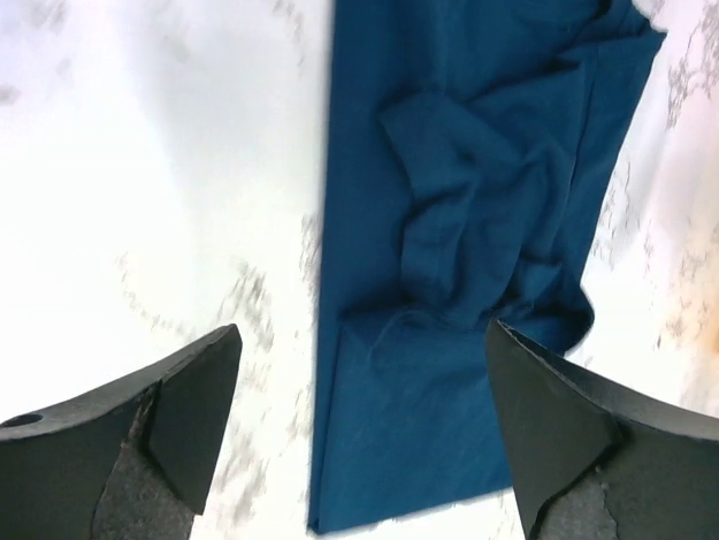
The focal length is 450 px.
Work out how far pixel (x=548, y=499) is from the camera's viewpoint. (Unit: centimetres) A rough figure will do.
10 cm
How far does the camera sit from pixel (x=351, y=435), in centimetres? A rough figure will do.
32 cm
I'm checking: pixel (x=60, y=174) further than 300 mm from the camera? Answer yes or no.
No
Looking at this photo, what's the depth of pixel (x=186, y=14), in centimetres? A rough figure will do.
21 cm
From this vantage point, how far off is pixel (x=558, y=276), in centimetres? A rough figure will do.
34 cm
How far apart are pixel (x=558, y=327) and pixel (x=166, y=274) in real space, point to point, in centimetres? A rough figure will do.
28 cm
